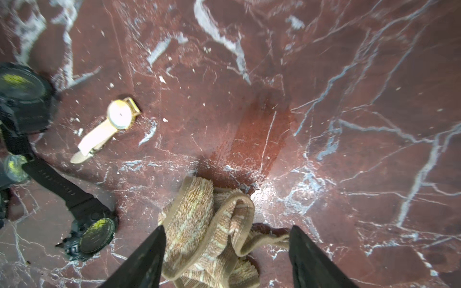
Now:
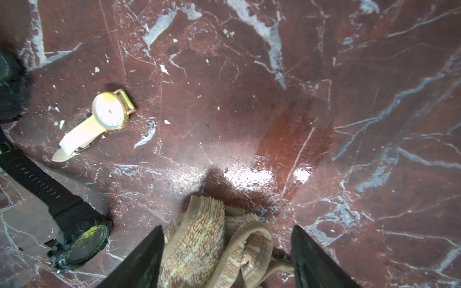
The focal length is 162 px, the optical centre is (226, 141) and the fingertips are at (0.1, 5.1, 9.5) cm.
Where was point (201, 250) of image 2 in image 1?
[194, 217]
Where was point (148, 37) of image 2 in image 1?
[150, 58]
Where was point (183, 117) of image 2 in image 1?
[177, 114]
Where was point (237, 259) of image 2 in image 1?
[225, 225]
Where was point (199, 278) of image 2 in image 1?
[193, 244]
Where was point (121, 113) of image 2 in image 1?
[129, 115]
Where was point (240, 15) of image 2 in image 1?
[214, 37]
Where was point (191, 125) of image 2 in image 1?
[184, 120]
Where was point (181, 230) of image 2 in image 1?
[177, 201]
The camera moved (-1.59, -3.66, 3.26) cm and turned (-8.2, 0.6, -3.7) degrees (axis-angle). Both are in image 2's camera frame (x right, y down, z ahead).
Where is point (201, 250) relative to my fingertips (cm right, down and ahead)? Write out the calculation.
In image 1: (194, 217)
Lens distortion: small
Without the rotation = (194, 217) rotated by (8.2, -0.6, 3.7) degrees = (190, 188)
Parallax in y = 188 - 250 = -62 px
Pixels from centre = 188 - 141 = 47 px
Depth = (focal length * move down - pixels from centre * move ahead) / parallax = (162 * (-3.66) - 47 * 3.26) / (-62) = (-592.92 - 153.22) / (-62) = -746.14 / (-62) = 12.0 cm
Right of the camera ~ -1.8 cm
Down from the camera ~ 7.5 cm
Offset = (right, down, depth) - fingertips = (-1.8, 7.5, 12.0) - (0.1, 5.1, 9.5) = (-1.9, 2.4, 2.5) cm
Is that point where the fingertips would close? no
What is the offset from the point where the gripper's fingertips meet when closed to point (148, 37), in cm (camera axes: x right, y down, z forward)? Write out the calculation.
In image 1: (150, 58)
Lens distortion: small
Without the rotation = (150, 58) rotated by (8.2, -0.6, 3.7) degrees = (148, 20)
Parallax in y = 20 - 37 = -17 px
Pixels from centre = 20 - 141 = -121 px
Depth = (focal length * move down - pixels from centre * move ahead) / parallax = (162 * (-3.66) - (-121) * 3.26) / (-17) = (-592.92 - (-394.46)) / (-17) = -198.46 / (-17) = 11.7 cm
Right of the camera ~ -5.6 cm
Down from the camera ~ -7.0 cm
Offset = (right, down, depth) - fingertips = (-5.6, -7.0, 11.7) - (0.1, 5.1, 9.5) = (-5.7, -12.1, 2.2) cm
Is that point where the fingertips would close? no
